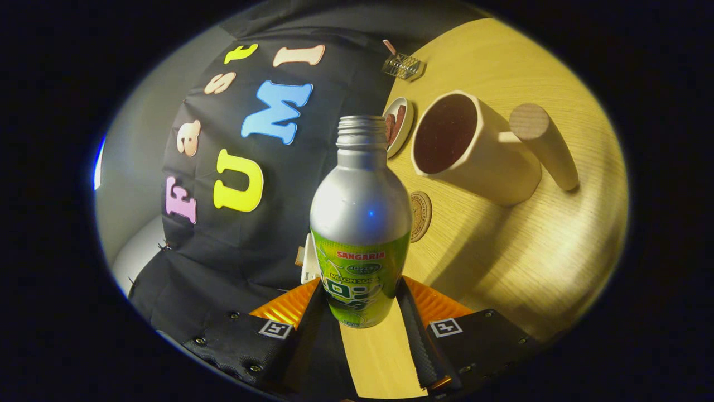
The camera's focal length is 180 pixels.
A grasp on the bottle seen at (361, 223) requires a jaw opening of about 0.055 metres.
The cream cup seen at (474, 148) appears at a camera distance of 0.084 metres.
